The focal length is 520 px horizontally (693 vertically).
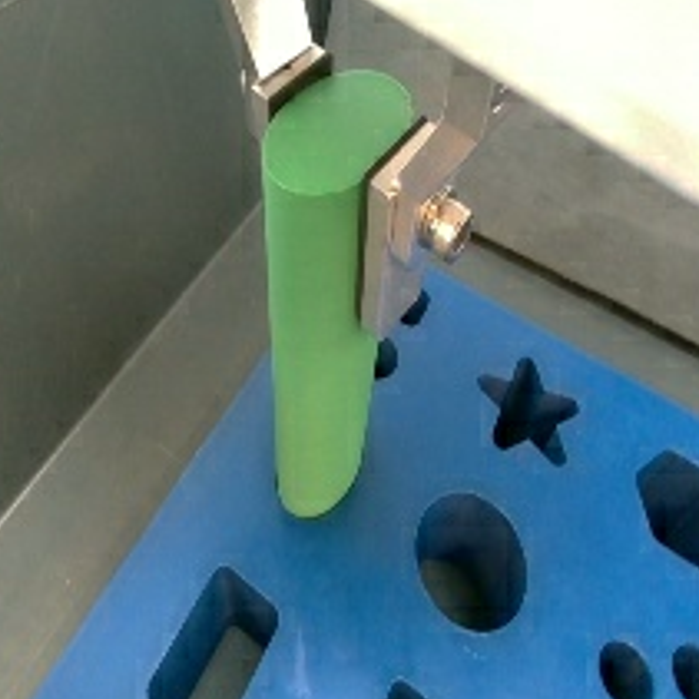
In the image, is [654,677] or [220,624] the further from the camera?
[220,624]

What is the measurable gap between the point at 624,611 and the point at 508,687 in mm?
53

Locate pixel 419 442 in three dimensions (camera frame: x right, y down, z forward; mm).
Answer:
(30, 30, 226)

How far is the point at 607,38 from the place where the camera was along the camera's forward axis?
70 mm

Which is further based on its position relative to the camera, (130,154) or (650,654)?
(130,154)

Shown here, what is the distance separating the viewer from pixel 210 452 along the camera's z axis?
0.701 ft

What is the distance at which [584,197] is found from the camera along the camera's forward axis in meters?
0.348

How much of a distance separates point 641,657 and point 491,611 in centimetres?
6.0

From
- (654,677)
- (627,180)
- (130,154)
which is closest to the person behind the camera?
(654,677)

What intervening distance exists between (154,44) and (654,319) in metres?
0.325

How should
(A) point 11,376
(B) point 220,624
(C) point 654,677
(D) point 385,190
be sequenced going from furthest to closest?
1. (A) point 11,376
2. (B) point 220,624
3. (C) point 654,677
4. (D) point 385,190

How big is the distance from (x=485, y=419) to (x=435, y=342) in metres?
0.038

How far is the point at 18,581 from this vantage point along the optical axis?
22.5 centimetres

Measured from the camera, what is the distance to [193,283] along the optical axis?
1.084 ft

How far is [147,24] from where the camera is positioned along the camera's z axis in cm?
26.9

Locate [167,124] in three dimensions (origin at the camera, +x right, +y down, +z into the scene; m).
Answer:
(-0.105, -0.097, 0.292)

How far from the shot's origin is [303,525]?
0.202 m

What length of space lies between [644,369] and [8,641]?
361mm

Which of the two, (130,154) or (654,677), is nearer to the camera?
(654,677)

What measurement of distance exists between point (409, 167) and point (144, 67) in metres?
0.221

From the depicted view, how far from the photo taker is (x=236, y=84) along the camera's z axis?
0.334m

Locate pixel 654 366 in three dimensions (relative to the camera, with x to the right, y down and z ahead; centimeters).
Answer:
(18.7, 0.8, 33.1)

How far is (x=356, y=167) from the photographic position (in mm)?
112
